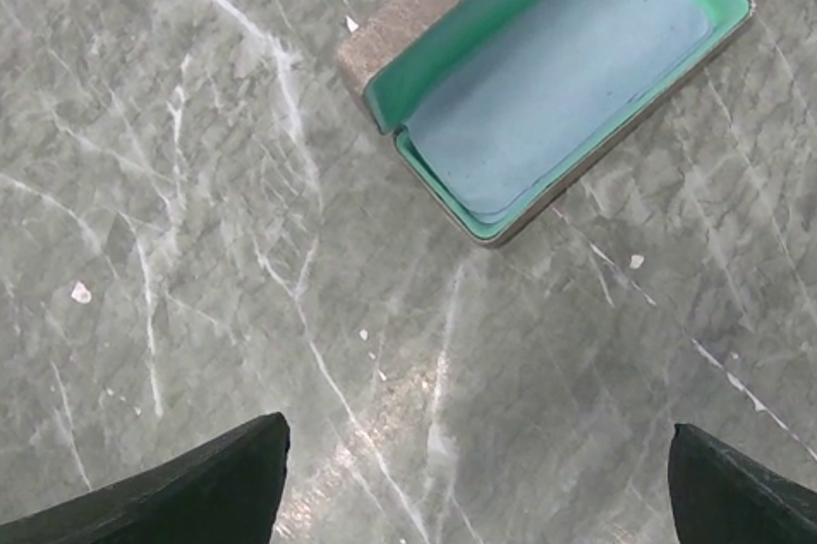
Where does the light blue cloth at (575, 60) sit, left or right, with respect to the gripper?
Right.

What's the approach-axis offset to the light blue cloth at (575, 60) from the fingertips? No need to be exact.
Around 0.21 m.

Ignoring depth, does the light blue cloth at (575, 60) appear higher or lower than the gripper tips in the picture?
Higher.

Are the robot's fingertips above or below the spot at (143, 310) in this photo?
Below.

